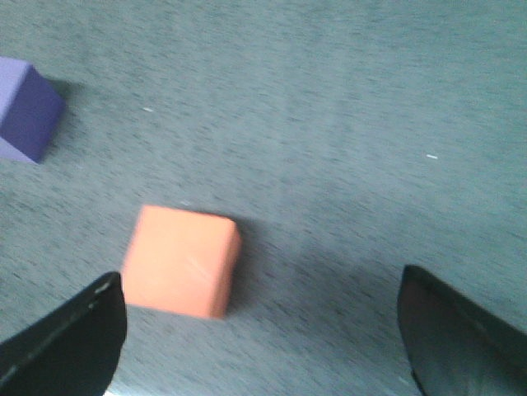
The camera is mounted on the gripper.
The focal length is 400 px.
Q1. Report the horizontal and vertical correction that brings the gripper in line with the purple cube. [cm]
A1. 18.0 centimetres to the left, then 1.9 centimetres up

Q2. Determine the left-right offset of the orange block from the fingertips. [cm]
A2. 5.3 centimetres to the left

Q3. Is the orange block beyond where the jaws end up after a 5.1 centimetres advance along their pointing direction?
A3. yes

Q4. how far till the fingertips are even with the purple cube
[cm]
A4. 21.6 centimetres

